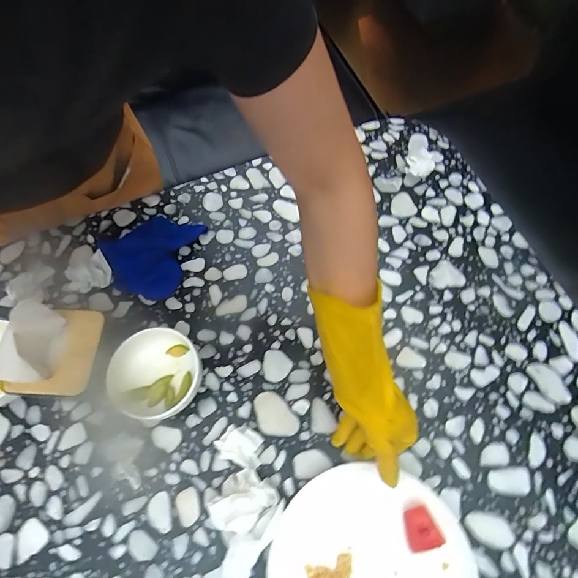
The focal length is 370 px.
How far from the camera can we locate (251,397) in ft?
1.691

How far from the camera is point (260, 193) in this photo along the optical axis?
0.647 metres

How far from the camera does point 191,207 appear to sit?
2.108 ft

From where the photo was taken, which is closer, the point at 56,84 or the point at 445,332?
the point at 56,84

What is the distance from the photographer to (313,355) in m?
0.534

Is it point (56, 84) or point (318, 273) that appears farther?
point (56, 84)

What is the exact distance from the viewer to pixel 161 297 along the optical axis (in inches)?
22.72

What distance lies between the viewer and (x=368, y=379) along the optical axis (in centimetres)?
34.2

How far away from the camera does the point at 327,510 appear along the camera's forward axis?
1.472ft

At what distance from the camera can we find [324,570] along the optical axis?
0.422 m

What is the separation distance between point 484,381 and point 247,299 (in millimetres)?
356

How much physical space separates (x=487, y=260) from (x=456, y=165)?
0.615 feet

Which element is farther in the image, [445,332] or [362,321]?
[445,332]

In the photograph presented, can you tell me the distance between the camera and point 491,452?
47.4 cm

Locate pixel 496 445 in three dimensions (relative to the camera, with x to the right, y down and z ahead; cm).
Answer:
(26.4, 20.0, 47.7)

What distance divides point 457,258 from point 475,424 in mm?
248

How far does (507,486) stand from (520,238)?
1.193 ft

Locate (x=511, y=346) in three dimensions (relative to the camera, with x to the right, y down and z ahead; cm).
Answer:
(31.5, 8.1, 52.9)

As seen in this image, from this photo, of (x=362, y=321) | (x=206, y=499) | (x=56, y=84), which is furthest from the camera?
(x=206, y=499)

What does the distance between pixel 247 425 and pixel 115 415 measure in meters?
0.176

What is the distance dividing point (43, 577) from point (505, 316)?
0.687m

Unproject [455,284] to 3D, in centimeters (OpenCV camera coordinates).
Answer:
(25.4, -0.7, 56.9)

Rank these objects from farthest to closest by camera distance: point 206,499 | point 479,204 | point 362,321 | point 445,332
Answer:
point 479,204 → point 445,332 → point 206,499 → point 362,321
